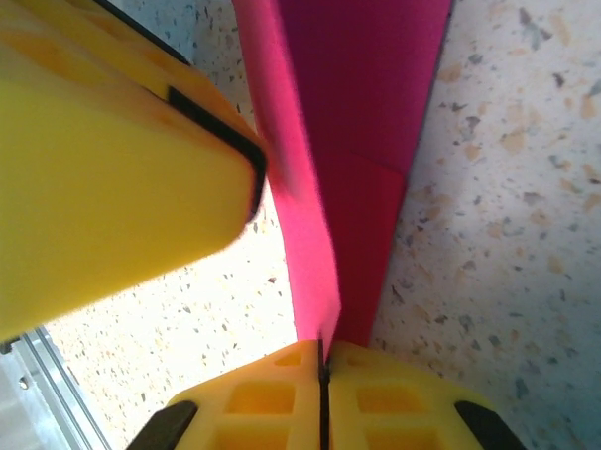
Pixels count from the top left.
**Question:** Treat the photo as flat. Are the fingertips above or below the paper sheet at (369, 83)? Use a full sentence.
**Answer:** In the photo, the fingertips are below the paper sheet at (369, 83).

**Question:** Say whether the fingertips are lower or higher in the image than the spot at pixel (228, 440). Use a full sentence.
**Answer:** The fingertips are higher in the image.

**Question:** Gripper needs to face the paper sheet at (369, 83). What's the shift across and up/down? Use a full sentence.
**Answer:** To aim the arm at the paper sheet at (369, 83), jog it 0.8 centimetres right and 6.2 centimetres up.

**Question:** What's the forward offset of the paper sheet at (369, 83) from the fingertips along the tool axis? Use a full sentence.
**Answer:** Along where the gripper points, the separation between its tips and the paper sheet at (369, 83) is 1.1 centimetres.

